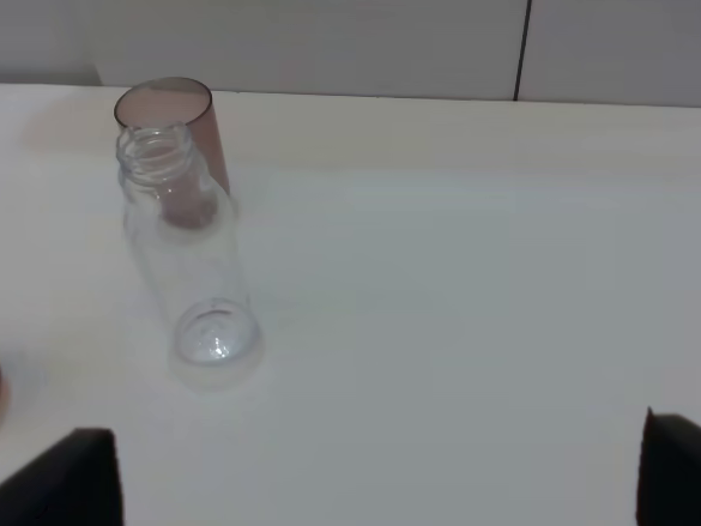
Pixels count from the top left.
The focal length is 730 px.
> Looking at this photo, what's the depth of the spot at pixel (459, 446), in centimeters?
~42 centimeters
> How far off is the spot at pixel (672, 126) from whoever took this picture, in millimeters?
~624 millimeters
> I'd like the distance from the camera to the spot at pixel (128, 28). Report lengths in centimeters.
~66 centimeters
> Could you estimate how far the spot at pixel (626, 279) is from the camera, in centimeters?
~50 centimeters
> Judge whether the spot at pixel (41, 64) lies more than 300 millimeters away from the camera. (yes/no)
Yes
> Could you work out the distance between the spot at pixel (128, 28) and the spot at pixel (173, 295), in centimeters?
~35 centimeters
